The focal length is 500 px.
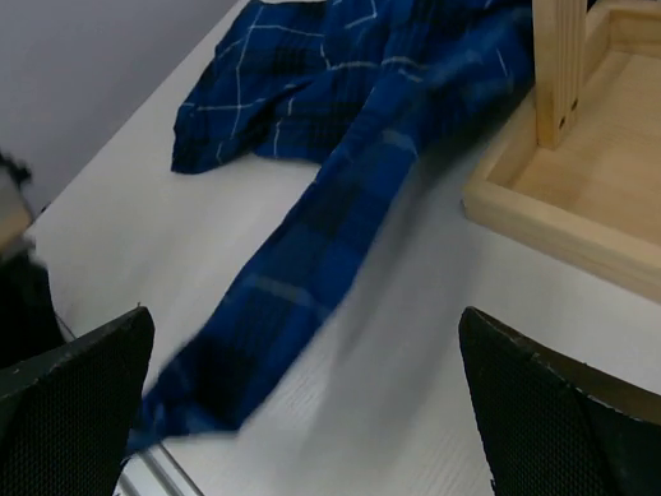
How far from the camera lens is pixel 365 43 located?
502mm

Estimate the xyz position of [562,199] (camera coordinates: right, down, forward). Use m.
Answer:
(0.196, -0.041, 0.427)

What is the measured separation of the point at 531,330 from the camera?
0.39 m

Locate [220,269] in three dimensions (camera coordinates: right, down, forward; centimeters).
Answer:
(-11.9, 2.3, 53.5)

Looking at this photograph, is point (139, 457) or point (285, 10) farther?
point (285, 10)

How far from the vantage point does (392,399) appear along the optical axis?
0.40m

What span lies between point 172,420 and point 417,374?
214 mm

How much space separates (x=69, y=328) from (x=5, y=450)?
1.848 feet

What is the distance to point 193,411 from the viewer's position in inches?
9.96

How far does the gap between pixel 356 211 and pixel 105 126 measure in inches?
25.34

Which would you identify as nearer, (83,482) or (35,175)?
(83,482)

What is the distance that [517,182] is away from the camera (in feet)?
1.47

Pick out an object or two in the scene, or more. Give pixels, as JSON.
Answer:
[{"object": "shirt", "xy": [355, 117]}]

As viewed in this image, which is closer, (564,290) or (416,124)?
(416,124)

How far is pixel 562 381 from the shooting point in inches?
3.66

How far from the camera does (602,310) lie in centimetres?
37.6

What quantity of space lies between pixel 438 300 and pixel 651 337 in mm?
154

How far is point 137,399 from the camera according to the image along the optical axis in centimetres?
13.4
